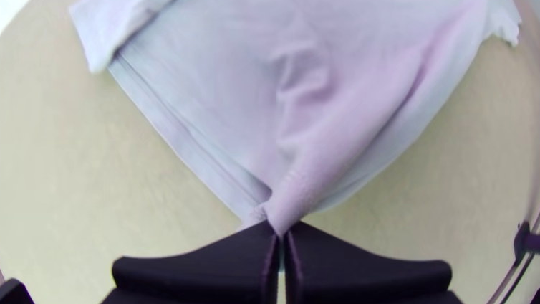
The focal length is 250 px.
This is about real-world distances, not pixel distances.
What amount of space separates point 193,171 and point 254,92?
7.4 centimetres

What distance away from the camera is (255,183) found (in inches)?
6.95

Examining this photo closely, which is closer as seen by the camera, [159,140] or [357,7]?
[159,140]

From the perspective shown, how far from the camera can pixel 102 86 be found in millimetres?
179

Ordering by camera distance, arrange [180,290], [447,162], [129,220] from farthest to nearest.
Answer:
1. [447,162]
2. [129,220]
3. [180,290]

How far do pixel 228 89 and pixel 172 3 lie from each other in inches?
4.46

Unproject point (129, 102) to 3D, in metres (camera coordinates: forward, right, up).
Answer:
(0.178, -0.117, 0.041)

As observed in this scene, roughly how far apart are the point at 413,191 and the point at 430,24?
184 mm

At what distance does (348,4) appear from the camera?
0.661ft

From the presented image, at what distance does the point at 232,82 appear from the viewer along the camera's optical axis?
0.608 feet

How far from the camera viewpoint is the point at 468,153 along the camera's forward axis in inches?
7.59

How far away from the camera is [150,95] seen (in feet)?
0.591

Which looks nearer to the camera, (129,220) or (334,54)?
(129,220)

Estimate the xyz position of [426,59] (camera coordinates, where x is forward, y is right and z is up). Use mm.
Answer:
(194, 150, 91)

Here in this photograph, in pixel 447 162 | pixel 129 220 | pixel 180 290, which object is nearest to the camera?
pixel 180 290

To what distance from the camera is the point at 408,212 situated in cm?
18.1

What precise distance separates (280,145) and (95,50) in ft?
0.660

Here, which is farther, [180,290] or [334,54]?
[334,54]

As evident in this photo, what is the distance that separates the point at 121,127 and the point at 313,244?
178 millimetres

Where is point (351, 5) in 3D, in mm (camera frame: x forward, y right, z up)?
(201, 77, 144)

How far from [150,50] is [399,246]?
27.0cm

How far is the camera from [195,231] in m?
0.169

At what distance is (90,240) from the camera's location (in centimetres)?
16.1
